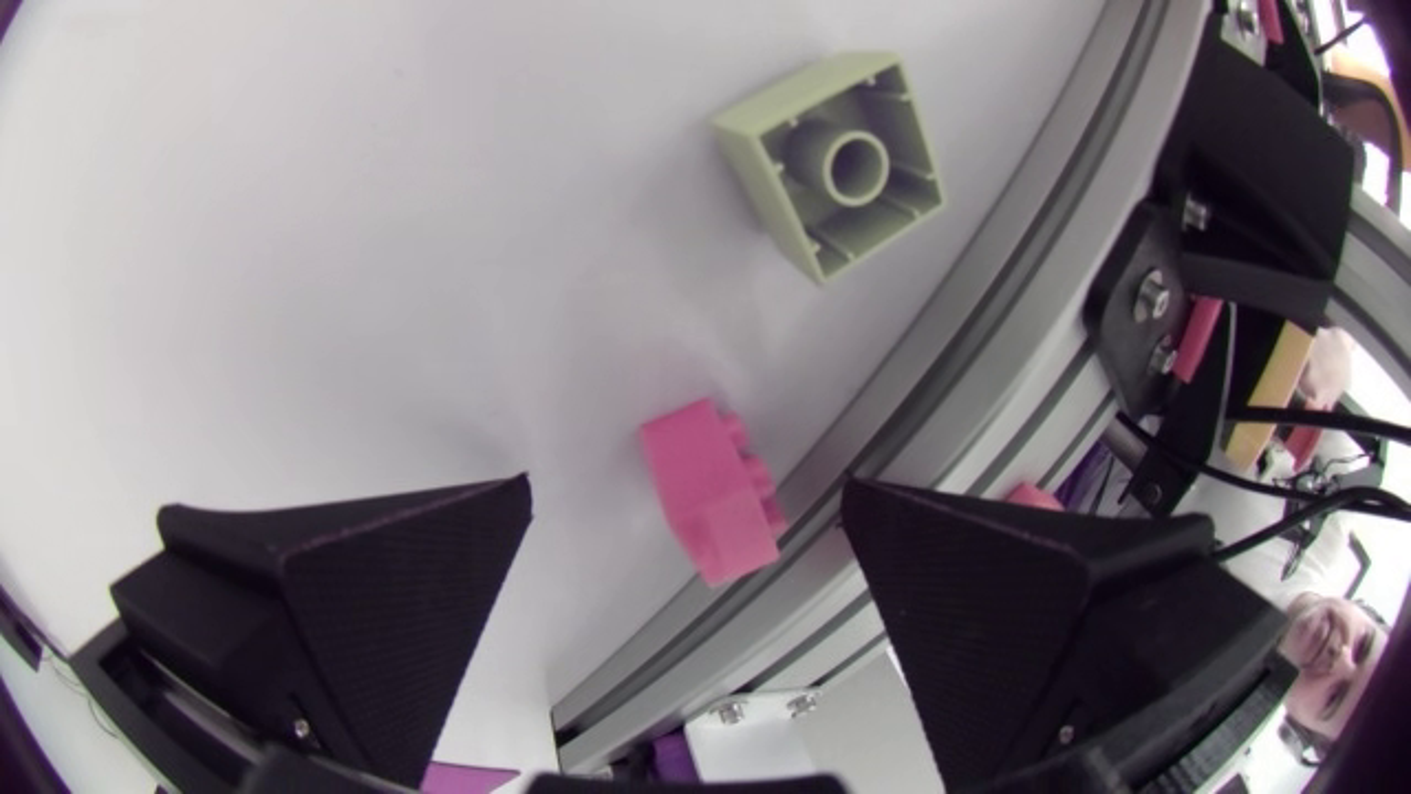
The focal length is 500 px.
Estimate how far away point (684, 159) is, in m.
0.089
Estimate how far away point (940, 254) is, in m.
0.117
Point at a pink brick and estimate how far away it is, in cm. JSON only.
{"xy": [711, 490], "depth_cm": 9.9}
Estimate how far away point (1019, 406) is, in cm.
9.7
